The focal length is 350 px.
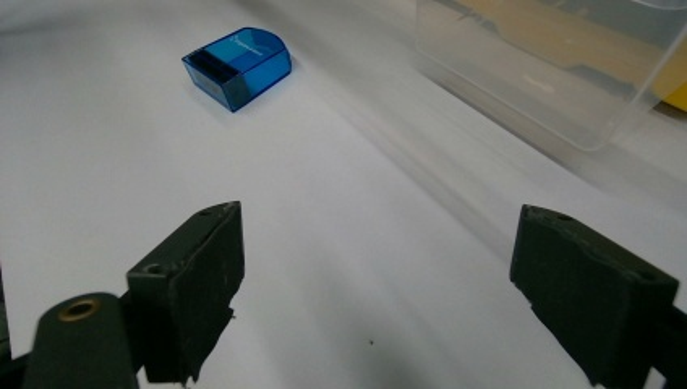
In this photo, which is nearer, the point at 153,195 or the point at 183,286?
the point at 183,286

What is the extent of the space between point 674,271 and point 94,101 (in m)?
0.35

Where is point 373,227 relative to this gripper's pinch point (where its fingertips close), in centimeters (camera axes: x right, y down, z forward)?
(0.6, 0.7, 5.6)

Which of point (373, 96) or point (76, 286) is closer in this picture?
point (76, 286)

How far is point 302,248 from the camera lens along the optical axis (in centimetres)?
16.6

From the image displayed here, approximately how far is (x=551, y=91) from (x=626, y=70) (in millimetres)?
35

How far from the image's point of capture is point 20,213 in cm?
19.9

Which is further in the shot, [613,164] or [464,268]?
[613,164]

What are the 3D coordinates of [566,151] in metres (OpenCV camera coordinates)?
(0.116, -0.023, 0.181)

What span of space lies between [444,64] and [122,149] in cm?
21.5

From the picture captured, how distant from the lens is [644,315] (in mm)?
61

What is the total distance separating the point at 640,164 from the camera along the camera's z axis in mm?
172

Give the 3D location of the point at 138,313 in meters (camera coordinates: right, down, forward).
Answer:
(-0.035, 0.020, 0.060)

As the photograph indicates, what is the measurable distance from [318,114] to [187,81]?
11.0cm

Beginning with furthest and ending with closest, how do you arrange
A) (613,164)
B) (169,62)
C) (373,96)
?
(169,62) → (373,96) → (613,164)

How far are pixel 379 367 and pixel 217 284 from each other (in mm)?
85

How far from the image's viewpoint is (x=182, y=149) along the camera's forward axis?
8.43 inches

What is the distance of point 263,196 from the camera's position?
0.19 metres

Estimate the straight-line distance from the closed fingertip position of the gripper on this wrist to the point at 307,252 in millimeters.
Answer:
61

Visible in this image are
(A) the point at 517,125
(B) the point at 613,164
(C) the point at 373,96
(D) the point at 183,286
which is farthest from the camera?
(C) the point at 373,96

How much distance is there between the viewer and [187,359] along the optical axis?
0.06m

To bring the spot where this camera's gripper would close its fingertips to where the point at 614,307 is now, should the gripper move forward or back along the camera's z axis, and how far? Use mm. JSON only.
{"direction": "back", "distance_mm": 48}

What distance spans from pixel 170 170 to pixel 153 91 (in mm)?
86

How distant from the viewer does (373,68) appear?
0.24 metres

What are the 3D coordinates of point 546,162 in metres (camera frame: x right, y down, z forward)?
(0.104, -0.017, 0.178)

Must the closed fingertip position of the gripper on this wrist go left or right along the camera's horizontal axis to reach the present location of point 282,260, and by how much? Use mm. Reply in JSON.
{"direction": "left", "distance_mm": 37}

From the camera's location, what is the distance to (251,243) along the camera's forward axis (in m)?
0.17
